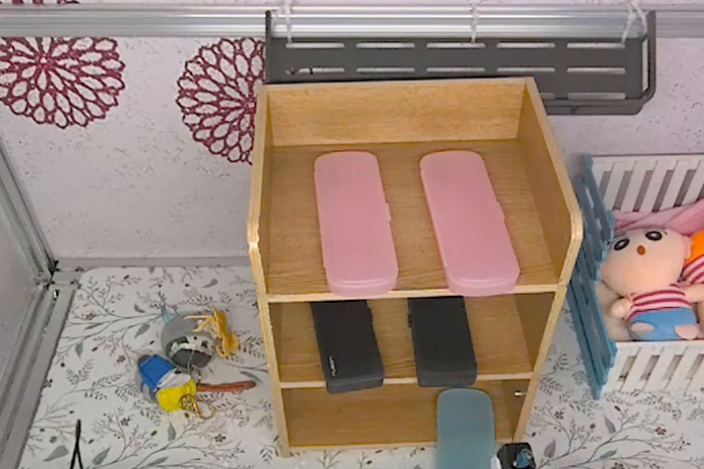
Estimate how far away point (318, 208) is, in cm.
82.5
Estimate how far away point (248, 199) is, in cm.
73.9
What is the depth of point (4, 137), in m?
1.09
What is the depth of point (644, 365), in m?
1.03
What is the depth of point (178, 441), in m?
1.03
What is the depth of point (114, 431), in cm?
103.4
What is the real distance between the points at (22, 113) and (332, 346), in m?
0.58
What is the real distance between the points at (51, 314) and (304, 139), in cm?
55.5
